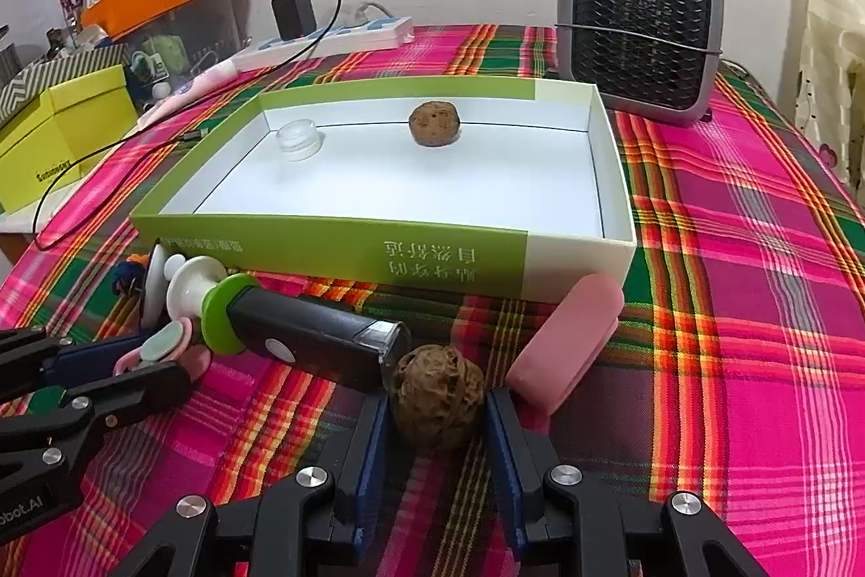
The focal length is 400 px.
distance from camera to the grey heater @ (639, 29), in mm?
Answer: 193 millimetres
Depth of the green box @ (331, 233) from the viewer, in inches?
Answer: 5.8 inches
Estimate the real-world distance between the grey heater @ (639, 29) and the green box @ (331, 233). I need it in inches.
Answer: 9.1 inches
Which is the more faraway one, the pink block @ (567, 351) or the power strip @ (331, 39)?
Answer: the power strip
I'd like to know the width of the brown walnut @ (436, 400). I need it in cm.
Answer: 2.6 centimetres
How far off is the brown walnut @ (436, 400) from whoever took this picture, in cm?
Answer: 10.7 centimetres
